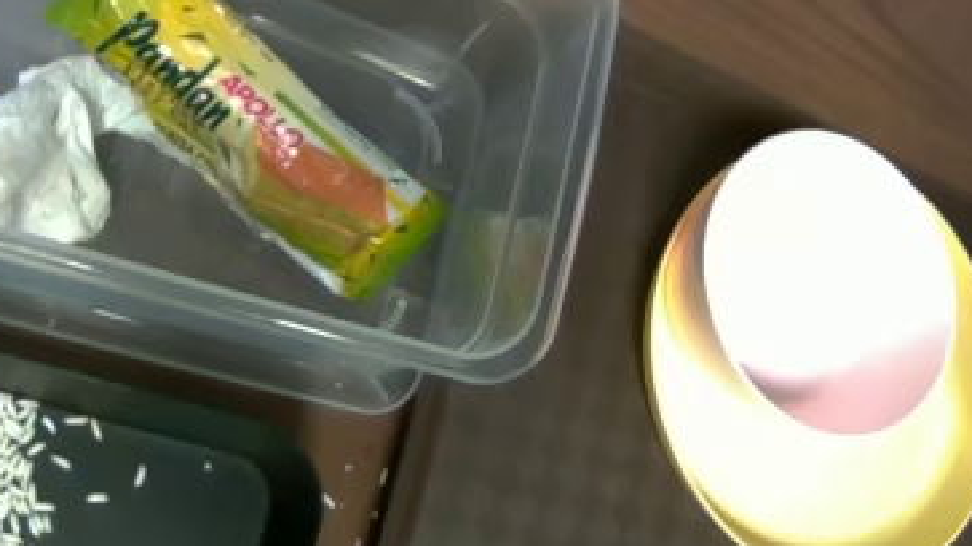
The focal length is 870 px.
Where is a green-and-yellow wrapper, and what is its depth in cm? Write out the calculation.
Pixel: (303, 177)
Endpoints: (196, 166), (288, 70)
Span in the image = sqrt((288 - 196)**2 + (166 - 70)**2) = 133 px
True span ~ 4.4 cm
Distance from the camera = focal length * true span / span in the image = 870 * 4.4 / 133 = 28.8 cm
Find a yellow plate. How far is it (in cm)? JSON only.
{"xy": [839, 504], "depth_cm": 37.2}
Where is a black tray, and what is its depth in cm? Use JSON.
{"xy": [220, 515], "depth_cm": 28.7}
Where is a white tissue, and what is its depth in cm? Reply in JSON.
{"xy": [12, 172], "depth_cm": 24.6}
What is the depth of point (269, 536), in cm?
29.2
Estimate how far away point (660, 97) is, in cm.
37.6
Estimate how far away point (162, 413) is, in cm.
28.4
